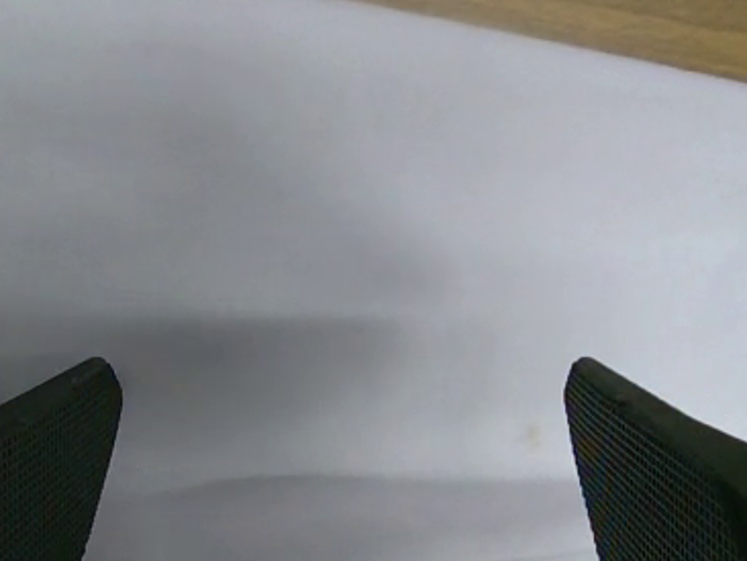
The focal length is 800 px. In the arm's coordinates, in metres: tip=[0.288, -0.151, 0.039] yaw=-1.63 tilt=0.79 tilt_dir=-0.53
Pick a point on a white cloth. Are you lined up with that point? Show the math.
White cloth: at (339, 229)
Where the gripper would land if it went straight down: (296, 349)
Offset right in the picture ≈ 0.010 m
Offset up in the picture ≈ 0.025 m
Picture right, in the arm's axes = (cos(yaw), sin(yaw)) = (cos(-1.63), sin(-1.63)) = (-0.059, -0.998)
Picture up, in the arm's axes = (-sin(yaw), cos(yaw)) = (0.998, -0.059)
Move = offset right × picture right + offset up × picture up = 0.010 × (-0.059, -0.998) + 0.025 × (0.998, -0.059) = (0.024, -0.011) m
New position = tip + move = (0.288, -0.151) + (0.024, -0.011) = (0.312, -0.162) m
Distance to move = √(0.024² + (-0.011)²) = 0.026 m
Lined up (within 0.02 m)? 0.026 ≥ 0.02, so no
